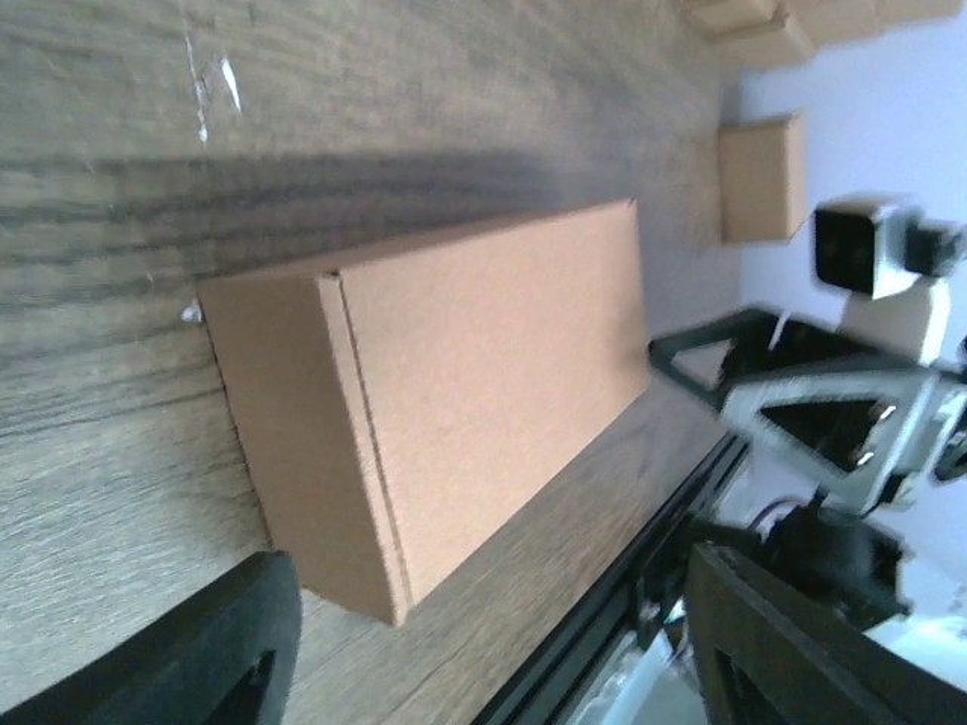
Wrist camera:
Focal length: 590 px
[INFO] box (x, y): [484, 379]
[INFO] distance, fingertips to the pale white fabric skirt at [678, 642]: not in frame
